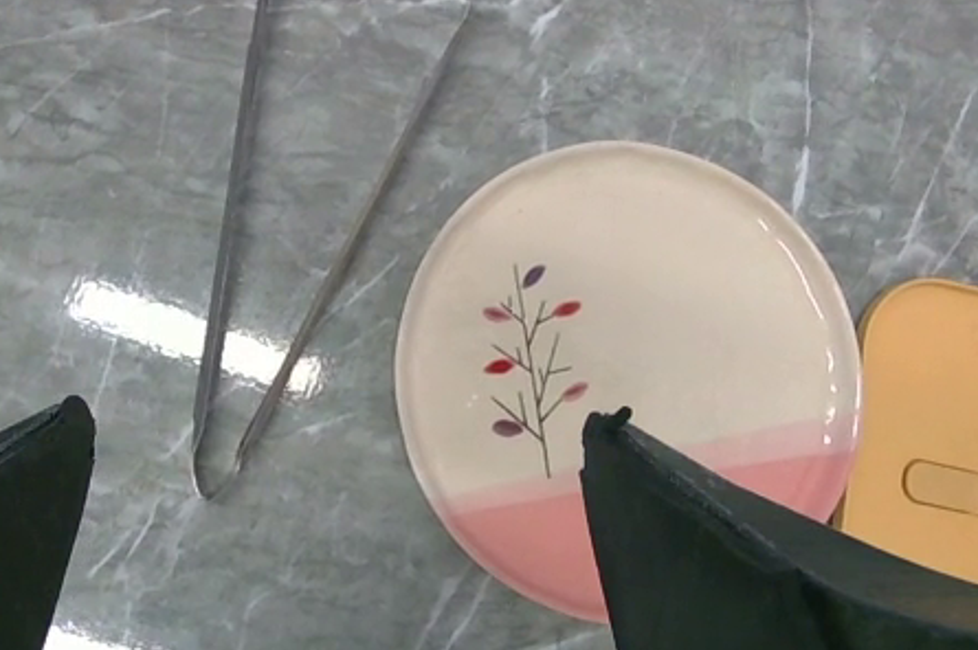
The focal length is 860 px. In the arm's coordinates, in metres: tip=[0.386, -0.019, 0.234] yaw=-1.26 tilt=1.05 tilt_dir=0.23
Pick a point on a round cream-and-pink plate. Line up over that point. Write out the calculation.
Round cream-and-pink plate: pixel (614, 275)
Where the gripper would land: (285, 452)
Gap right in the image ≈ 0.142 m
Gap up in the image ≈ 0.079 m
Image right, in the arm's axes = (cos(yaw), sin(yaw)) = (cos(-1.26), sin(-1.26)) = (0.306, -0.952)
Image up, in the arm's axes = (-sin(yaw), cos(yaw)) = (0.952, 0.306)
Move = gap right · image right + gap up · image up = 0.142 · (0.306, -0.952) + 0.079 · (0.952, 0.306) = (0.119, -0.111) m
New position = tip + move = (0.386, -0.019) + (0.119, -0.111) = (0.505, -0.130) m
Length of the move = √(0.119² + (-0.111)²) = 0.163 m
Lined up before the move (within 0.02 m)? 0.163 ≥ 0.02, so no
